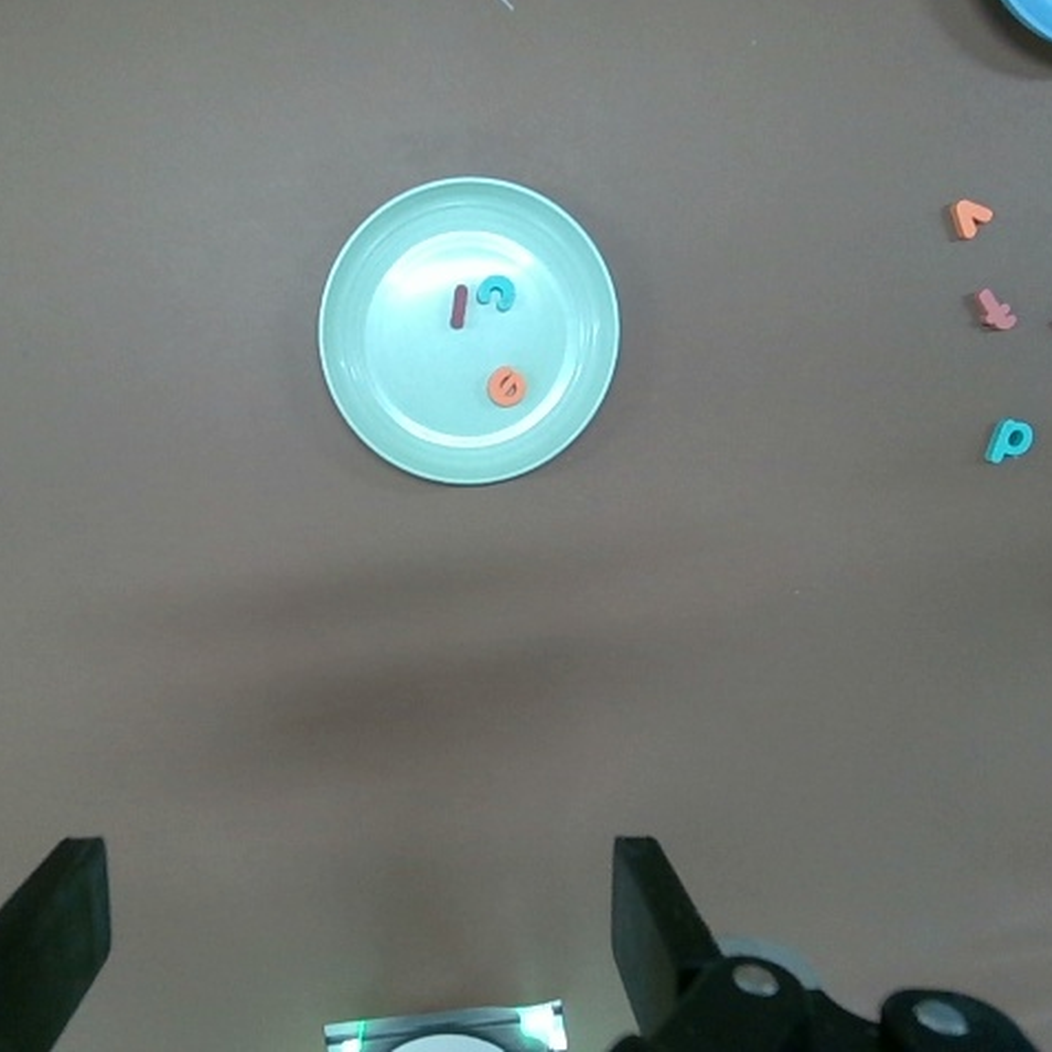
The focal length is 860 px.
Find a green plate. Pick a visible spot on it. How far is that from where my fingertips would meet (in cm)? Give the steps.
Where the fingertips would meet: at (363, 855), depth ≈ 16.4 cm
Green plate: at (389, 391), depth ≈ 58.4 cm
Ahead = object depth - fingertip depth = 58.4 - 16.4 = 42.0 cm
Right of the fingertips ≈ -0.9 cm
Down from the fingertips ≈ -15.8 cm
Distance = √(ahead² + right² + down²) = √(42.0² + (-0.9)² + (-15.8)²) = 44.9 cm
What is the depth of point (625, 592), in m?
0.623
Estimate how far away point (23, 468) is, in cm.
59.7
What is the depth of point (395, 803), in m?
0.652
